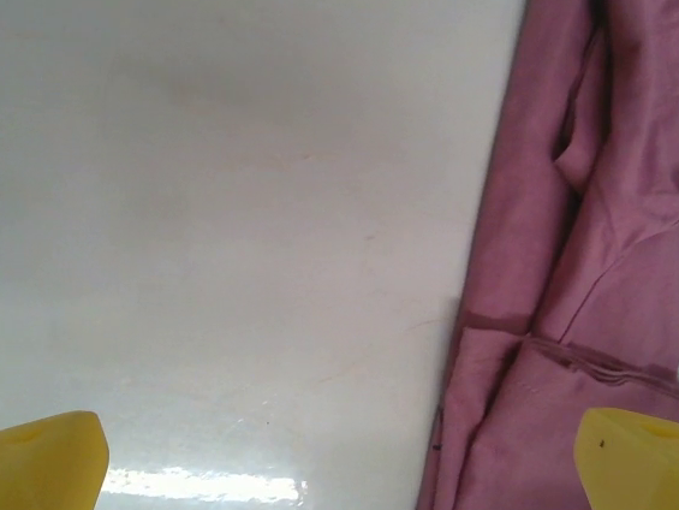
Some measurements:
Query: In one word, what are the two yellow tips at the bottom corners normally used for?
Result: Gripping
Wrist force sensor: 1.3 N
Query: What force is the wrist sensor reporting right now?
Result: 1.3 N
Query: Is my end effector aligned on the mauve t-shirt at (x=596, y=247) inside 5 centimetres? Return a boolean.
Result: False
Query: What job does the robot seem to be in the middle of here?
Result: It seems to be handling or folding a piece of cloth.
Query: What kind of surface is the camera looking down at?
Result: It is a smooth, shiny, whitish surface with a few small marks on it.
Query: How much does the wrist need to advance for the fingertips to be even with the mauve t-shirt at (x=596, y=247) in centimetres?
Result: About 13.5 centimetres, forward only.
